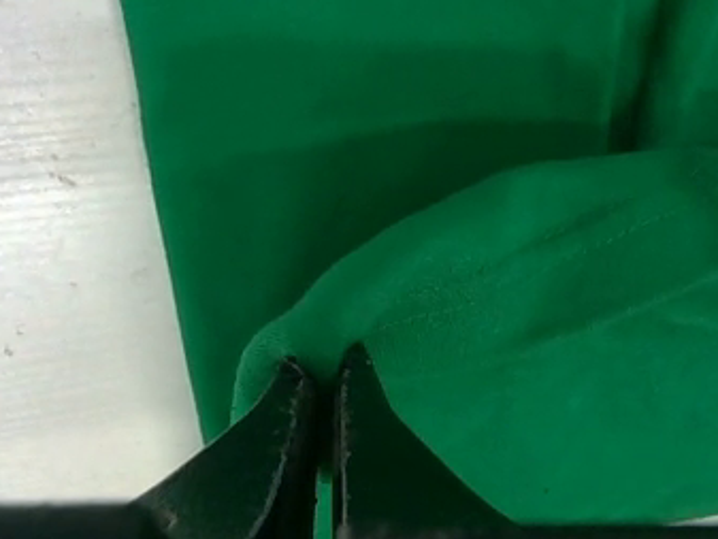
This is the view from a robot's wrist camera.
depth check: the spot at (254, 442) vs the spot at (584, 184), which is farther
spot at (584, 184)
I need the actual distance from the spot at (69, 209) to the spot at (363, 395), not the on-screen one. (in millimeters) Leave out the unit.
106
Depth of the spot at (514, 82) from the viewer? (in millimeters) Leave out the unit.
193
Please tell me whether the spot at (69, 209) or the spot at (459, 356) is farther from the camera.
spot at (69, 209)
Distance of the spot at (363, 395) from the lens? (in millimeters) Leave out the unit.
119
